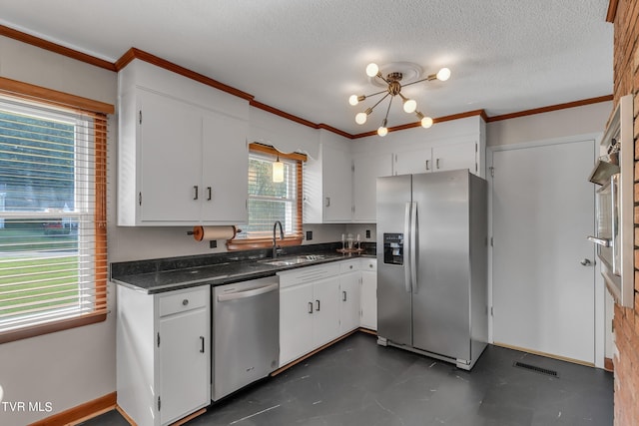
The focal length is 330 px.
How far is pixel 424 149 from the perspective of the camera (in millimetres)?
3785

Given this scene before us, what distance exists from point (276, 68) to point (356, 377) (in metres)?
2.61

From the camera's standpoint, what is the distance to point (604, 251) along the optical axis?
1749 millimetres

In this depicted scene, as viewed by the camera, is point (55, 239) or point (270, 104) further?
point (270, 104)

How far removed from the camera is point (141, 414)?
212cm

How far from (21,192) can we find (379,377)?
293 centimetres

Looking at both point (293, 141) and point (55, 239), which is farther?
point (293, 141)

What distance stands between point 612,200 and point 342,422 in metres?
1.99

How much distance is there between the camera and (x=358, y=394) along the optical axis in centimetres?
255

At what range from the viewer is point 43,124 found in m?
2.15

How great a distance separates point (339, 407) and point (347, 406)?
0.20 ft

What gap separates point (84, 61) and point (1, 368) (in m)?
2.00

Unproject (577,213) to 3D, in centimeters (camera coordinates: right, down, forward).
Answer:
(245, 0, 312)

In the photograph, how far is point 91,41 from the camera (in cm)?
212

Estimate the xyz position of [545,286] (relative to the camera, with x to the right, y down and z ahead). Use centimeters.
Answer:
(226, 74, 329)

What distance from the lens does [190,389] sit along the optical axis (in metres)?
2.20

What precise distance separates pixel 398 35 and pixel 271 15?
79 cm

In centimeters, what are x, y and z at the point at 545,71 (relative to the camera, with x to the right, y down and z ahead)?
(172, -108, 250)

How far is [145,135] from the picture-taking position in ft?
7.50

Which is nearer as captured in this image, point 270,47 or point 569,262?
point 270,47

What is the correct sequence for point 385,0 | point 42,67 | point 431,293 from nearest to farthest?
point 385,0 < point 42,67 < point 431,293

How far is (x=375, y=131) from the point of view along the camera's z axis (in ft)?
13.9

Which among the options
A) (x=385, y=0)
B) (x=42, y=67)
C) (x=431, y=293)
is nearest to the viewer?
(x=385, y=0)
